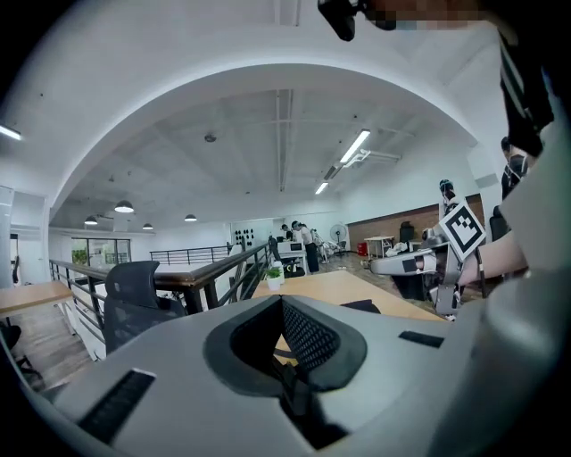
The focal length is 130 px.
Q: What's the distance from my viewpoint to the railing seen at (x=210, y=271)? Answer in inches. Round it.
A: 25in.
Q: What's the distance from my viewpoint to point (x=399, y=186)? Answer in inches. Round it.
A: 120in.
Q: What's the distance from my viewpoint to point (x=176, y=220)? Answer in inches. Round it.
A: 206in.
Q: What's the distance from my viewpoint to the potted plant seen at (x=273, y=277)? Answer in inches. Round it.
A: 39in.
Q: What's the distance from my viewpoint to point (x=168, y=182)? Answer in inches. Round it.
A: 157in.
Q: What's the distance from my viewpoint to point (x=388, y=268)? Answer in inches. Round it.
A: 7in.
